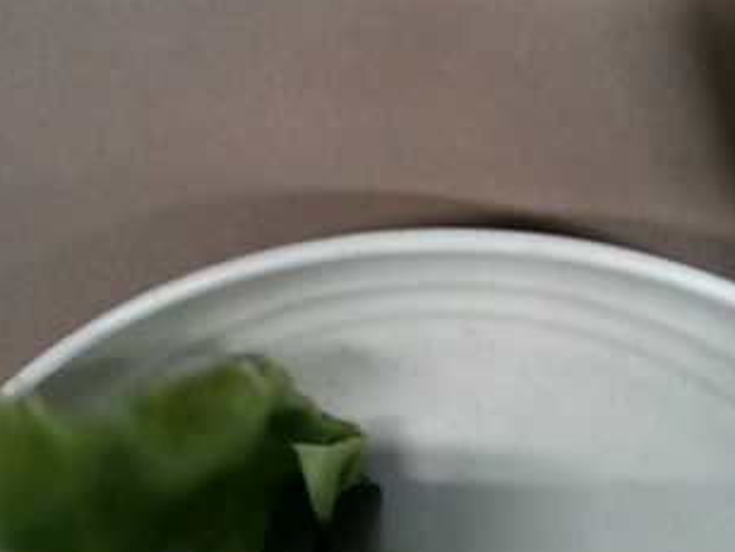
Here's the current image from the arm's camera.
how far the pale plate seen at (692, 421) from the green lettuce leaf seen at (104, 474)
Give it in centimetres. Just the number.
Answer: 8.9
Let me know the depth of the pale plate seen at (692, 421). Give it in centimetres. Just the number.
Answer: 14.7
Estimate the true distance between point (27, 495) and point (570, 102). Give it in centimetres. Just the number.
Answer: 9.6
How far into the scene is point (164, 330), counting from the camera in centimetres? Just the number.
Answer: 14.5
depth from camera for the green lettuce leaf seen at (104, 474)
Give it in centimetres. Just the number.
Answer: 13.5
